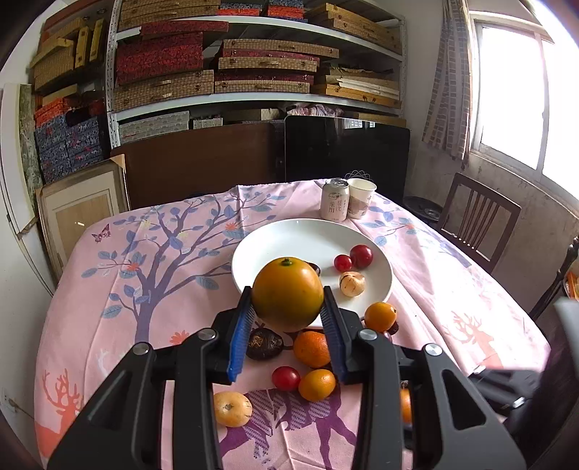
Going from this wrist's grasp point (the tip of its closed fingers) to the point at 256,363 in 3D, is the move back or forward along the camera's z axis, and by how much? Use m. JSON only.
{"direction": "forward", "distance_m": 0.104}

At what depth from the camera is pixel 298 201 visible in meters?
0.58

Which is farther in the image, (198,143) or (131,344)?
(198,143)

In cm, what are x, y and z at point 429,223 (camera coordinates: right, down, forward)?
(90.1, -9.6, 119.5)

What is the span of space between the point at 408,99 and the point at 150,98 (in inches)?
66.61

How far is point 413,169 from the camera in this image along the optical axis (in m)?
1.43

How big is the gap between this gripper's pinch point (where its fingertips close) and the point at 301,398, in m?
0.16

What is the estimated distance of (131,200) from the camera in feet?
3.10

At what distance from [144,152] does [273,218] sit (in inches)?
34.51

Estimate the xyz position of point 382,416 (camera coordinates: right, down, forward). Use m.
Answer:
(0.025, 0.046, 0.040)

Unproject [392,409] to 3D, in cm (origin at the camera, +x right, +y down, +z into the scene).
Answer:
(2.8, 4.6, 4.1)

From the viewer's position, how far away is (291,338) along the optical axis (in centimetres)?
26.4

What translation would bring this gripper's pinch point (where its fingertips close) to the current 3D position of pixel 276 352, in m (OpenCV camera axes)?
(-0.011, 0.097, 0.104)

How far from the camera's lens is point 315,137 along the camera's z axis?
1.11 meters

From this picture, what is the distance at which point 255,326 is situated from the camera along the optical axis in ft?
0.91

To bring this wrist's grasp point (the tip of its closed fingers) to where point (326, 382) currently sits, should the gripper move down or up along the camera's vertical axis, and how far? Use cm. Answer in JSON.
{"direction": "down", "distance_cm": 11.1}

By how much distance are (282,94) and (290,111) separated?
121mm

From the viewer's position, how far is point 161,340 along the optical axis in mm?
240

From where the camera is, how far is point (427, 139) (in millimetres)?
1212

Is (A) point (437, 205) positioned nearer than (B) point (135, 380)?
No

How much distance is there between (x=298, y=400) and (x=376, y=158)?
142.5 cm

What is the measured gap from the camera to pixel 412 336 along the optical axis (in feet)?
0.85

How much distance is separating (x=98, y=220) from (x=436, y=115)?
2119 mm

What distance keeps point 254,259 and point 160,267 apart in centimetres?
17.5

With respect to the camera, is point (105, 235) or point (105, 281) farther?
point (105, 235)

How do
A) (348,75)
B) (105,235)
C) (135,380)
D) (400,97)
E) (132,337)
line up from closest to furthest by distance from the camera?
(135,380), (132,337), (105,235), (348,75), (400,97)

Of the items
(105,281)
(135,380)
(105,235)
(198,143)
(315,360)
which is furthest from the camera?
(198,143)
